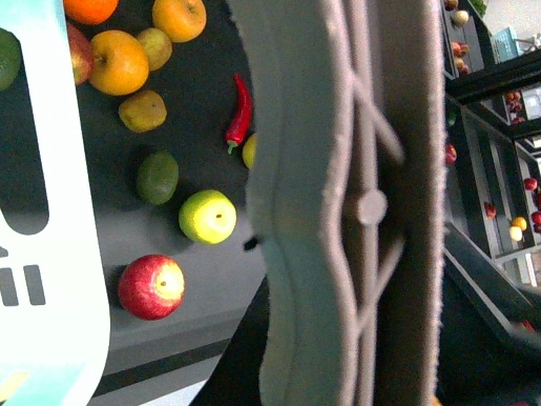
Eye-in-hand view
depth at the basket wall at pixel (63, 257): 22.4 centimetres
